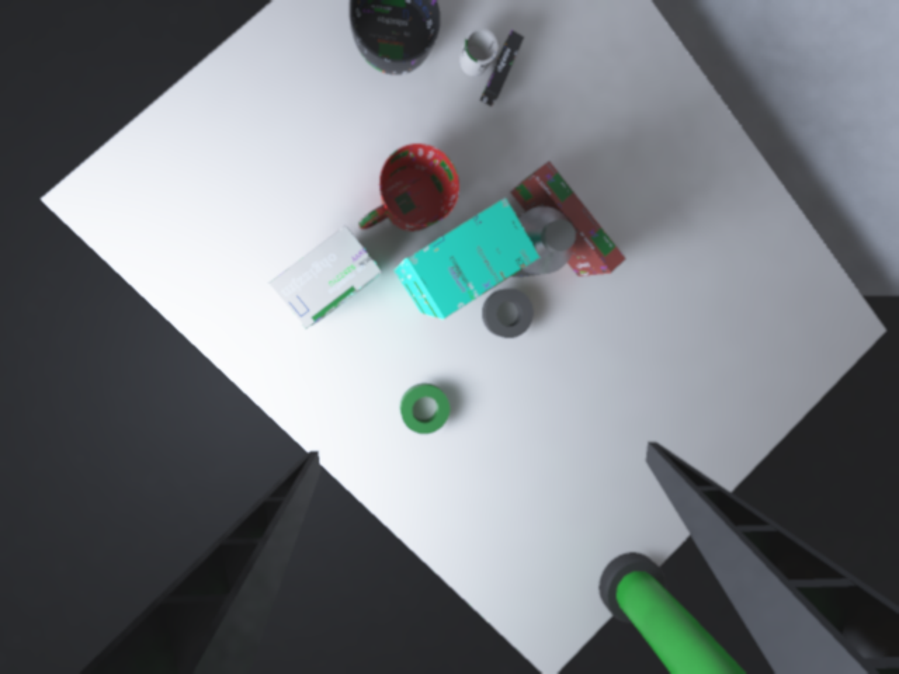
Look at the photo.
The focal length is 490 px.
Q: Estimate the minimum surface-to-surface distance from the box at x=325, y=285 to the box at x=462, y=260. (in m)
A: 0.020
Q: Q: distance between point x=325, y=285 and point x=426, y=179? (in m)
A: 0.206
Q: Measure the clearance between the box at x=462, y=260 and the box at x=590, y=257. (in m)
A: 0.071
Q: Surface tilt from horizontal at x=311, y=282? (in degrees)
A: 0
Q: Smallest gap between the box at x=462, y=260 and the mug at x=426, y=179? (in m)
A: 0.017
